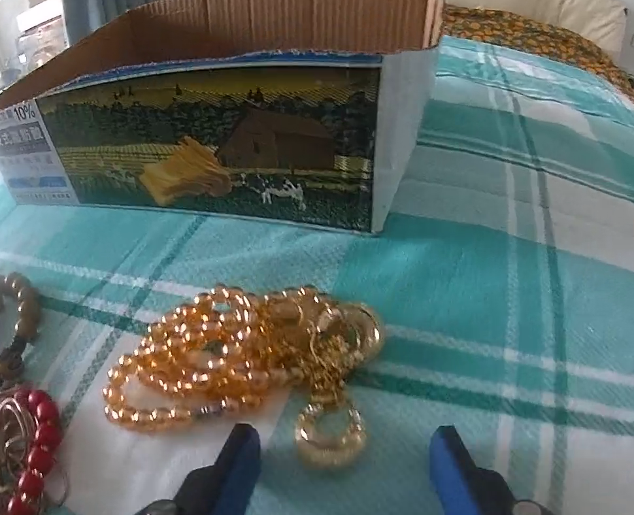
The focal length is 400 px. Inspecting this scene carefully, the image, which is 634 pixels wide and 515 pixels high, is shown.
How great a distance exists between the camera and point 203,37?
32.7cm

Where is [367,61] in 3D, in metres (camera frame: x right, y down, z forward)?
(0.017, -0.071, 0.131)

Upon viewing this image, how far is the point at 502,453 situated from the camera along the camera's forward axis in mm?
110

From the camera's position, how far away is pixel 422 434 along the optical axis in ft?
0.387

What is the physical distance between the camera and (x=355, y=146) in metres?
0.157

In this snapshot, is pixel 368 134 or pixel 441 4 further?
pixel 441 4

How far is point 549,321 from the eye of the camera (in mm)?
148

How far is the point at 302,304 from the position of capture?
0.492ft

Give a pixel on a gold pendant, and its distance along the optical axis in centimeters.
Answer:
(331, 440), 11.6 centimeters

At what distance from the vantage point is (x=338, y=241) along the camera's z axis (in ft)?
0.608

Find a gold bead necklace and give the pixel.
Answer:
(246,361)

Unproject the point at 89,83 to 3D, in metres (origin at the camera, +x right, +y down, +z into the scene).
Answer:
(-0.109, -0.088, 0.160)

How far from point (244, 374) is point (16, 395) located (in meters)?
0.100

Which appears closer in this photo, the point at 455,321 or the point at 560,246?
the point at 455,321

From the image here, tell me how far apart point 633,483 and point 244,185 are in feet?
0.678

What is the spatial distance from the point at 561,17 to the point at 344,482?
7.887 feet

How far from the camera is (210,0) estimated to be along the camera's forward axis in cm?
30.0

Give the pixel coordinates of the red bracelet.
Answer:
(24, 476)

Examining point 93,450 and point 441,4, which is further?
point 441,4

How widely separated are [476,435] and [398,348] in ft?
0.142
